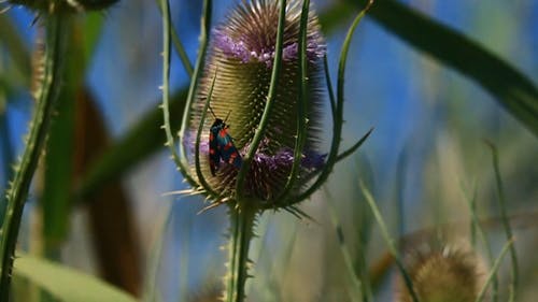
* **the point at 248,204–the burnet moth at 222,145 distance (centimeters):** 2.4
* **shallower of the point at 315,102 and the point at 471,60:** point at 315,102
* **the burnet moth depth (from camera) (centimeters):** 43.0
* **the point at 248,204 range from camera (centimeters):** 44.2
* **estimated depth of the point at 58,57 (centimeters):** 45.0
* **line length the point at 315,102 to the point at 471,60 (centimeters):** 12.8
